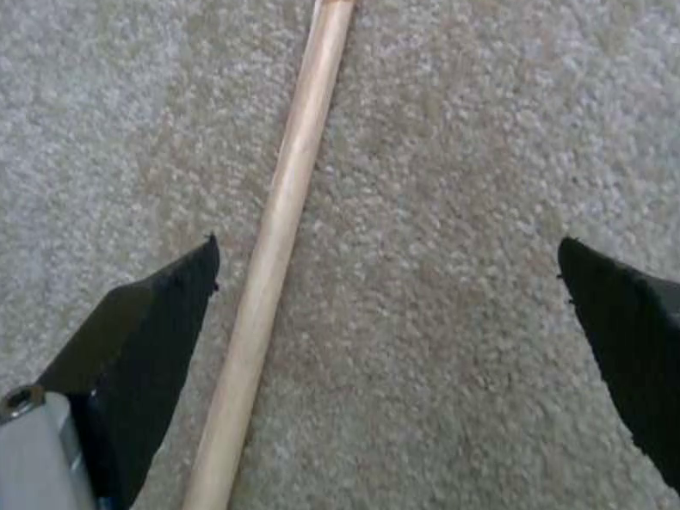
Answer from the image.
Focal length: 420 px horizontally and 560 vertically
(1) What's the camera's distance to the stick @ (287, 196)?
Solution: 164 millimeters
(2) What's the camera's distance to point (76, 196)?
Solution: 200 millimeters
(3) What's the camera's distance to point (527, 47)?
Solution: 161 millimeters
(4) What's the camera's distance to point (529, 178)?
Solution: 152 millimeters
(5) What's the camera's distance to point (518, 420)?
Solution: 139 millimeters
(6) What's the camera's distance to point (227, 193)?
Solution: 182 millimeters
